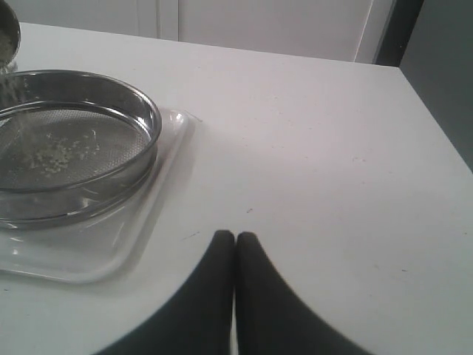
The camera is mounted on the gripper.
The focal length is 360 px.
What's the distance between the gripper's fingertips and the sieve located at (79,132) in centimetres? Just the number.
34.5

